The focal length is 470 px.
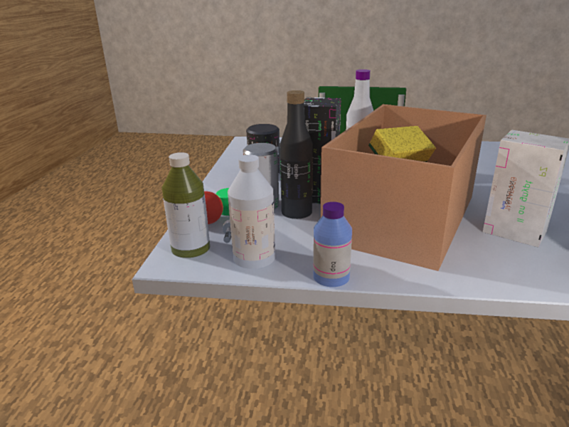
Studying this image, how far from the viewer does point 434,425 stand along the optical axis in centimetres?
153.9

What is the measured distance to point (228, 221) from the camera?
2.677ft

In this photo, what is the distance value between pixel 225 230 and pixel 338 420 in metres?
1.040

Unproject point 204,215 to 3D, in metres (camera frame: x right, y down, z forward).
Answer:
(-0.130, 0.003, 0.756)

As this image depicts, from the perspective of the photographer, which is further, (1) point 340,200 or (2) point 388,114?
(2) point 388,114

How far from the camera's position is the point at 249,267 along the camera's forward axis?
733 mm

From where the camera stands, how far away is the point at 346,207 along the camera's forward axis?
75.1 centimetres

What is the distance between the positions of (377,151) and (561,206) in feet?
1.319

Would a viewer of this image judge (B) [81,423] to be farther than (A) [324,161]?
Yes

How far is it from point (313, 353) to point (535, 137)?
52.01 inches

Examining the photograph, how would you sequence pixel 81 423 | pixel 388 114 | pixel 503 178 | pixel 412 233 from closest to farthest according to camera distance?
pixel 412 233 → pixel 503 178 → pixel 388 114 → pixel 81 423

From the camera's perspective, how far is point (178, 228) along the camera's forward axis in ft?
2.432

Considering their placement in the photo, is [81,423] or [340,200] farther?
[81,423]

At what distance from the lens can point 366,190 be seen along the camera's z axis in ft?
2.362

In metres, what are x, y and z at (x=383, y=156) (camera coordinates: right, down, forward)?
(0.145, -0.083, 0.684)

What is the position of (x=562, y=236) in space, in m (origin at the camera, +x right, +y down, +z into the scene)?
(0.479, 0.040, 0.802)

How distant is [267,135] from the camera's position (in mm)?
1009

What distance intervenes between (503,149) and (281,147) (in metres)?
0.367

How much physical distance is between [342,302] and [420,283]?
0.391 feet

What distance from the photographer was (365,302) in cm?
68.1

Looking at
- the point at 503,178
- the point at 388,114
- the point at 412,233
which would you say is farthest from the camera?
the point at 388,114

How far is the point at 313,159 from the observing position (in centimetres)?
89.7

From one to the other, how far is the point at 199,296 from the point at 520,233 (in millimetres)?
538
